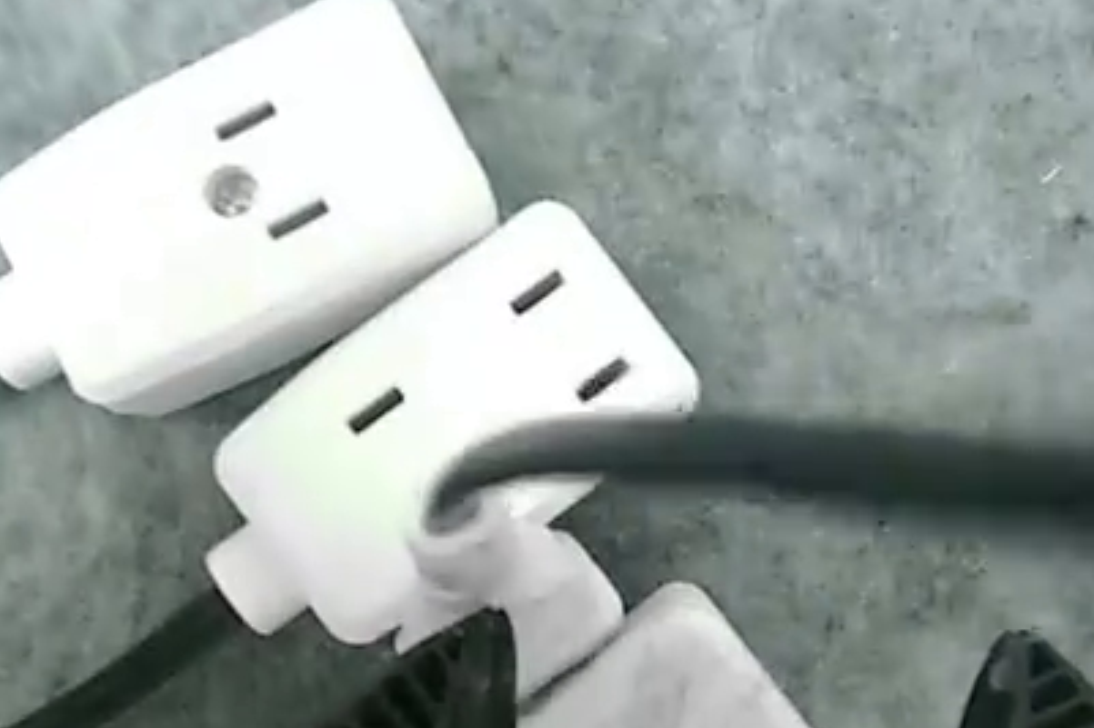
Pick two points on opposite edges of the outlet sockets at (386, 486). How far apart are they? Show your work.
True size ~ 5.6 cm
Opposite edges: (240, 612), (625, 282)
Size in pixels = sqrt((625 - 240)**2 + (612 - 282)**2) = 507 px
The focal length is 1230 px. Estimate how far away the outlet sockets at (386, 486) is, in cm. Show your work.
Depth = focal length * true size / size in pixels = 1230 * 5.6 / 507 = 13.6 cm
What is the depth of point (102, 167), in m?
0.13
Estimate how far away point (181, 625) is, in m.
0.14
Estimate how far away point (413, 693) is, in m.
0.12
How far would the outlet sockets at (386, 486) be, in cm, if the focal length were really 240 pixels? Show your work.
Depth = focal length * true size / size in pixels = 240 * 5.6 / 507 = 2.7 cm
